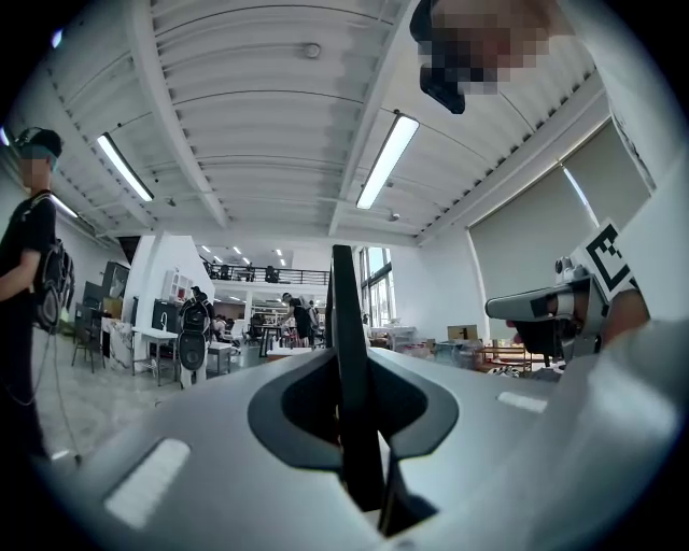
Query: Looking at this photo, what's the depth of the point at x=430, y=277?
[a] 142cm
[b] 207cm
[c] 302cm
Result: c
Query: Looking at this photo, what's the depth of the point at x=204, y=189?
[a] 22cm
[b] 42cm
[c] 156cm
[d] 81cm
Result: c
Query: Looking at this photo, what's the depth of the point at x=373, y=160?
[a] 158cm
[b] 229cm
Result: a
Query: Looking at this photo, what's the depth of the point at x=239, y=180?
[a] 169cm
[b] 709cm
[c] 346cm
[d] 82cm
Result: a
